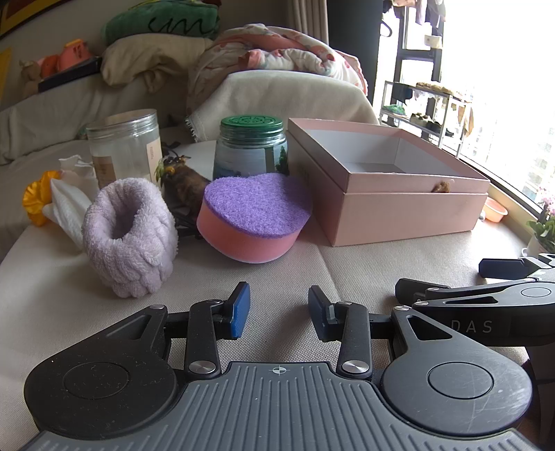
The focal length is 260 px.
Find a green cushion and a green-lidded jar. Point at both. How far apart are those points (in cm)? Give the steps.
Green cushion: at (186, 17), depth ≈ 67.6 cm
Green-lidded jar: at (251, 144), depth ≈ 24.0 cm
Difference across the image ≈ 76.9 cm
Depth difference = 67.6 - 24.0 = 43.6 cm
Straight-line distance = √(difference across the image² + depth difference²) = √(76.9² + 43.6²) = 88.4 cm
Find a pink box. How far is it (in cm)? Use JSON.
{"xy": [370, 179], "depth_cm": 19.1}
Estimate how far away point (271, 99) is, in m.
0.39
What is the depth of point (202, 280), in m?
0.18
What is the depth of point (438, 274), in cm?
19.5
